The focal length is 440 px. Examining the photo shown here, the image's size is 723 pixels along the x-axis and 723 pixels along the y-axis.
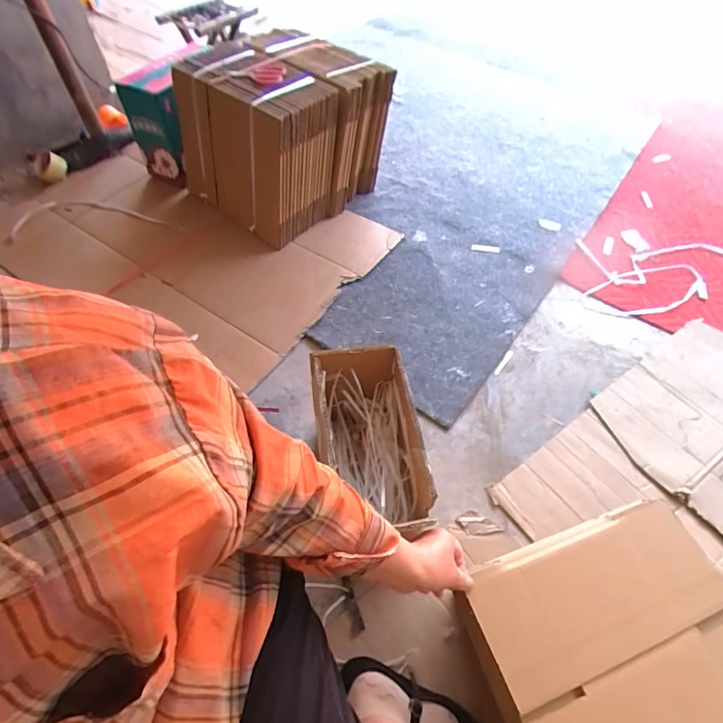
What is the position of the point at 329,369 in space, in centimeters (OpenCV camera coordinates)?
(-5.3, 1.4, 73.5)

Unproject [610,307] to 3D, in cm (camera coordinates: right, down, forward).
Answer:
(64.1, -13.9, 113.0)

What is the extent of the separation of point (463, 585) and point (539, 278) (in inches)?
34.56

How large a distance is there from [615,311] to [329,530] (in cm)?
102.0

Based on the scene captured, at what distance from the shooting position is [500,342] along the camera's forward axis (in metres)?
1.037

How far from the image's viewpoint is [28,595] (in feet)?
0.544

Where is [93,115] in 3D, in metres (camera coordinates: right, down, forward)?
(-0.877, -0.804, 1.437)

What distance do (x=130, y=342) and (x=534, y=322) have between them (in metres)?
1.021

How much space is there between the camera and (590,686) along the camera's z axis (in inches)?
19.87

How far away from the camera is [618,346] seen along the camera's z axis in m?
1.045

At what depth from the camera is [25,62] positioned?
4.314ft

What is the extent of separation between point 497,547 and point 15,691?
723 mm

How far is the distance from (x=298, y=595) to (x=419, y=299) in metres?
0.796

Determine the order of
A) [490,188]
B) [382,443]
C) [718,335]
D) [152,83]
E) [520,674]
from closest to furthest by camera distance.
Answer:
[520,674], [382,443], [718,335], [152,83], [490,188]

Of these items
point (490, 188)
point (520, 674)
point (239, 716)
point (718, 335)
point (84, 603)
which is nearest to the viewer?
point (84, 603)

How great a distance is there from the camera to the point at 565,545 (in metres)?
0.600

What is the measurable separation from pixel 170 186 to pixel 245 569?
1255 millimetres

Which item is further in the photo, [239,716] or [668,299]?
[668,299]

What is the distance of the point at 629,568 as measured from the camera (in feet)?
1.907

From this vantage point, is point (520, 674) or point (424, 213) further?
point (424, 213)

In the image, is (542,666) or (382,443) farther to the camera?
(382,443)

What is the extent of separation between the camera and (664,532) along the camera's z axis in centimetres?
60.5

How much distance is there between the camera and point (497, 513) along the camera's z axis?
79.9cm
